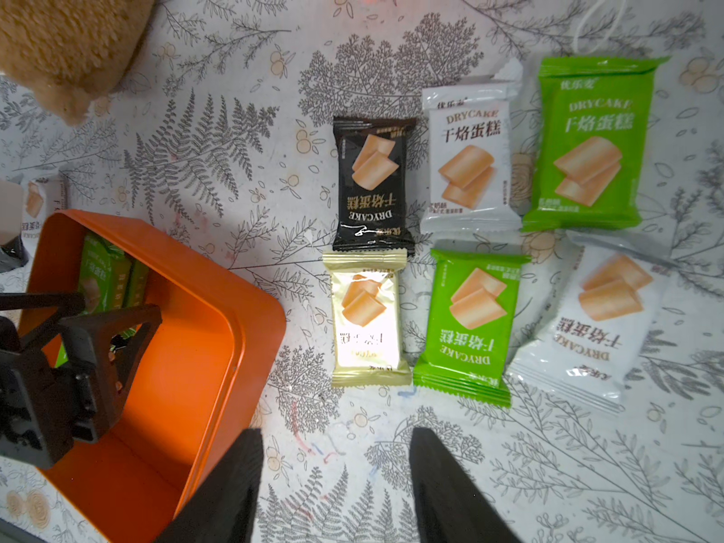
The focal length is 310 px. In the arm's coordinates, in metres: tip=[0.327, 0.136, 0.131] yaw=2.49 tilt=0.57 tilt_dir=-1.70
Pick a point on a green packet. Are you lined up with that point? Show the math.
Green packet: at (595, 91)
Where the gripper would land: (386, 362)
Error right in the picture ~ 0.107 m
Error up in the picture ~ 0.138 m
Picture right, in the arm's axes = (cos(yaw), sin(yaw)) = (cos(2.49), sin(2.49)) = (-0.795, 0.606)
Picture up, in the arm's axes = (-sin(yaw), cos(yaw)) = (-0.606, -0.795)
Move = error right * picture right + error up * picture up = 0.107 * (-0.795, 0.606) + 0.138 * (-0.606, -0.795) = (-0.169, -0.045) m
New position = tip + move = (0.327, 0.136) + (-0.169, -0.045) = (0.158, 0.091) m
Distance to move = sqrt((-0.169)**2 + (-0.045)**2) = 0.175 m
Lined up (within 0.02 m)? 0.175 >= 0.02, so no
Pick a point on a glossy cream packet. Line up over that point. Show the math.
Glossy cream packet: at (365, 298)
Where the gripper would land: (386, 362)
Error right in the picture ~ -0.012 m
Error up in the picture ~ 0.037 m
Picture right, in the arm's axes = (cos(yaw), sin(yaw)) = (cos(2.49), sin(2.49)) = (-0.795, 0.606)
Picture up, in the arm's axes = (-sin(yaw), cos(yaw)) = (-0.606, -0.795)
Move = error right * picture right + error up * picture up = -0.012 * (-0.795, 0.606) + 0.037 * (-0.606, -0.795) = (-0.013, -0.037) m
New position = tip + move = (0.327, 0.136) + (-0.013, -0.037) = (0.314, 0.099) m
Distance to move = sqrt((-0.013)**2 + (-0.037)**2) = 0.039 m
Lined up before the move (within 0.02 m)? 0.039 >= 0.02, so no
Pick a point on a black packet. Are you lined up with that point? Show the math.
Black packet: at (372, 211)
Where the gripper would land: (386, 362)
Error right in the picture ~ -0.008 m
Error up in the picture ~ 0.088 m
Picture right, in the arm's axes = (cos(yaw), sin(yaw)) = (cos(2.49), sin(2.49)) = (-0.795, 0.606)
Picture up, in the arm's axes = (-sin(yaw), cos(yaw)) = (-0.606, -0.795)
Move = error right * picture right + error up * picture up = -0.008 * (-0.795, 0.606) + 0.088 * (-0.606, -0.795) = (-0.047, -0.075) m
New position = tip + move = (0.327, 0.136) + (-0.047, -0.075) = (0.280, 0.061) m
Distance to move = sqrt((-0.047)**2 + (-0.075)**2) = 0.089 m
Lined up (within 0.02 m)? 0.089 >= 0.02, so no
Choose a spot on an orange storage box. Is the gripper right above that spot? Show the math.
Orange storage box: at (127, 479)
Where the gripper would land: (386, 362)
Error right in the picture ~ -0.212 m
Error up in the picture ~ -0.108 m
Picture right, in the arm's axes = (cos(yaw), sin(yaw)) = (cos(2.49), sin(2.49)) = (-0.795, 0.606)
Picture up, in the arm's axes = (-sin(yaw), cos(yaw)) = (-0.606, -0.795)
Move = error right * picture right + error up * picture up = -0.212 * (-0.795, 0.606) + (-0.108) * (-0.606, -0.795) = (0.234, -0.043) m
New position = tip + move = (0.327, 0.136) + (0.234, -0.043) = (0.561, 0.093) m
Distance to move = sqrt(0.234**2 + (-0.043)**2) = 0.238 m
Lined up (within 0.02 m)? 0.238 >= 0.02, so no
